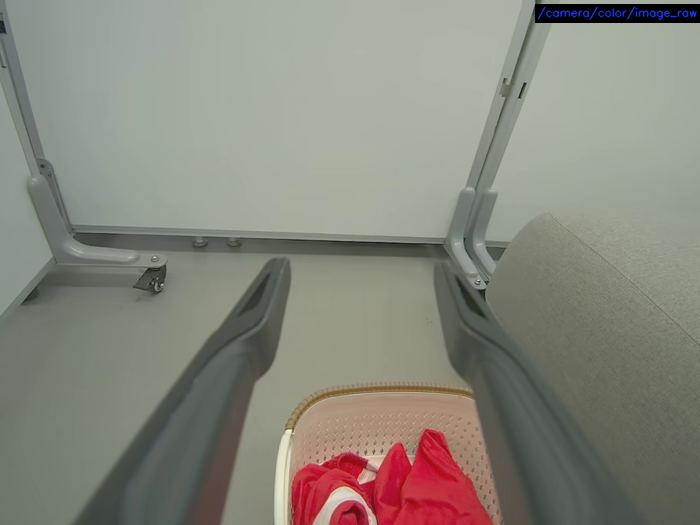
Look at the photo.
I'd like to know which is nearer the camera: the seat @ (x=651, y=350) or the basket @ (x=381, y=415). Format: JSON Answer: {"value": "seat"}
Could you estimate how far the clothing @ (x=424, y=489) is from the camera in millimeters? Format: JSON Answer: {"value_mm": 462}
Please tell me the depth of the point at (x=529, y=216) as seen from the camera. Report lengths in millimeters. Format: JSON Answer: {"value_mm": 996}
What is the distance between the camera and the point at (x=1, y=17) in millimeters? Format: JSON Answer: {"value_mm": 551}
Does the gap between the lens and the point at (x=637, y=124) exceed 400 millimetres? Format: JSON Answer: {"value": true}
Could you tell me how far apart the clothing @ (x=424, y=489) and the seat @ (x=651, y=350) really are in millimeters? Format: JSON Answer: {"value_mm": 321}
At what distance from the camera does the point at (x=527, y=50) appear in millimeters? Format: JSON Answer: {"value_mm": 745}
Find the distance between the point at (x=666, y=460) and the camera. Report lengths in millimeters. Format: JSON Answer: {"value_mm": 363}
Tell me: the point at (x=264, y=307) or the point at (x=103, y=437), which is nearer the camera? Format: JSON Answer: {"value": "point at (x=264, y=307)"}
